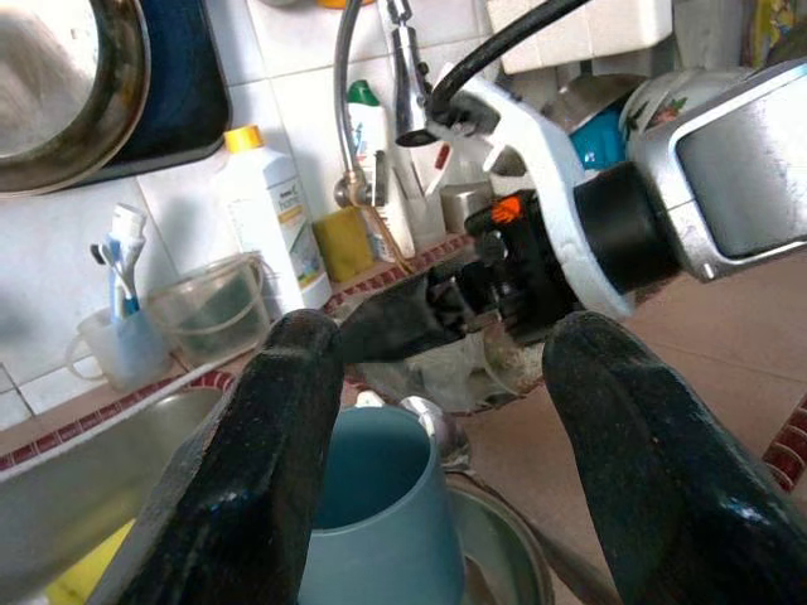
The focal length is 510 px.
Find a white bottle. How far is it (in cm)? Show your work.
Location: (261, 192)
Edge pixels: (234, 231), (307, 209)
Size in pixels = sqrt((307 - 234)**2 + (231 - 209)**2) = 76 px
True size ~ 8.7 cm
Distance = focal length * true size / size in pixels = 510 * 8.7 / 76 = 58.4 cm
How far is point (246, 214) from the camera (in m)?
0.567
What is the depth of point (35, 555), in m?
0.482
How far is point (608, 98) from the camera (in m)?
0.709
